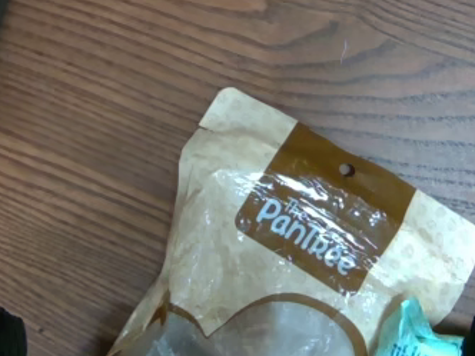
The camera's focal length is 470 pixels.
Where does the brown Panitee snack bag near (312, 240) sit laterally compared with the fingertips in inches? Answer: 1.4 in to the right
I'd like the distance from the camera to the brown Panitee snack bag near (312, 240). (in inches) Answer: 8.8 in
